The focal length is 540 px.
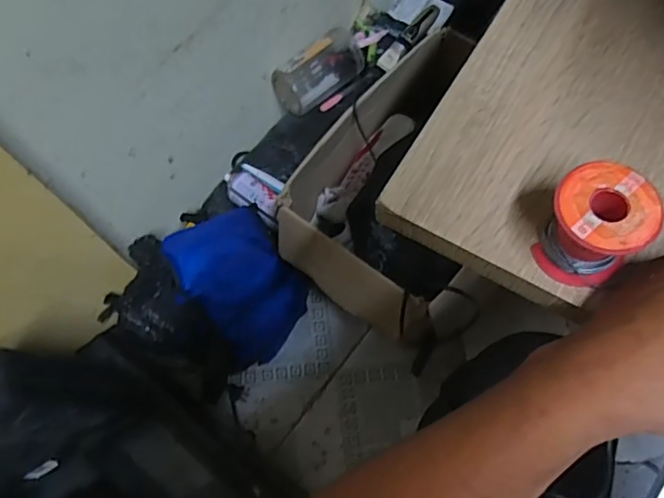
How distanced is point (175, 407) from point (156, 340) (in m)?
0.175

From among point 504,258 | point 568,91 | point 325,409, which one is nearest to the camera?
point 504,258

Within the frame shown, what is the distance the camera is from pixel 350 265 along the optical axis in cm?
80.5

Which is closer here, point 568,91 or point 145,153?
point 568,91

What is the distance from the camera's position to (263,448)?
1006mm

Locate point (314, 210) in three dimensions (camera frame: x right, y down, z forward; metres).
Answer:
(-0.029, -0.066, 0.952)

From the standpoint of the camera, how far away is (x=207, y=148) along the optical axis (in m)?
1.046

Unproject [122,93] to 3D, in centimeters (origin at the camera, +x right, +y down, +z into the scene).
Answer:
(-30.9, -23.0, 80.7)

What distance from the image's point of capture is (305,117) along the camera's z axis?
3.703 feet

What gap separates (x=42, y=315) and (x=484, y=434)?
31.75 inches

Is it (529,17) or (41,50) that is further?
(41,50)

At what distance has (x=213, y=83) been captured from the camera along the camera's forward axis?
0.947m

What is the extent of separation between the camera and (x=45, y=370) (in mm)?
670

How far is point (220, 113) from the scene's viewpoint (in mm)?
1010

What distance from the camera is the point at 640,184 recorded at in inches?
11.21

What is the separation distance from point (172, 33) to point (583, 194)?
0.707 m

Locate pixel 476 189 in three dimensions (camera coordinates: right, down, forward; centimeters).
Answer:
(9.4, -3.8, 35.1)

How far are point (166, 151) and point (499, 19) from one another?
0.698 meters

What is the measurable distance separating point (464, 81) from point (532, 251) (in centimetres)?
13.4

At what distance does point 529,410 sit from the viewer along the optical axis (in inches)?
10.38

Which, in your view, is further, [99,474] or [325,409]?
[325,409]

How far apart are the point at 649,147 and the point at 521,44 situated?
115 millimetres

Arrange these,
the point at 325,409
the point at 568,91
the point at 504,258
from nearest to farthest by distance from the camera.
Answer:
the point at 504,258, the point at 568,91, the point at 325,409
